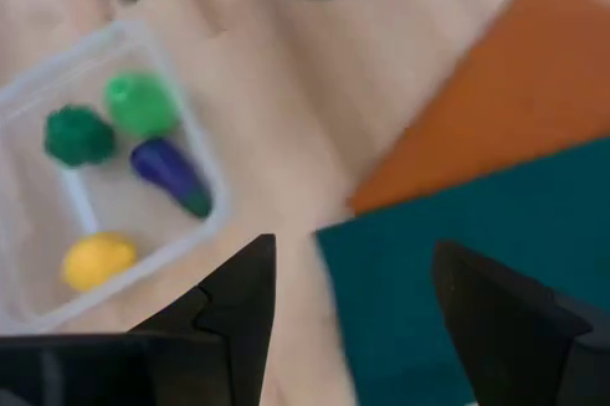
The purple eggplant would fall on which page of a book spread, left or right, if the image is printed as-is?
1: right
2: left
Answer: 2
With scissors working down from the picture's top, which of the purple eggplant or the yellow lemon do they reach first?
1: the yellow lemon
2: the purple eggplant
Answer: 2
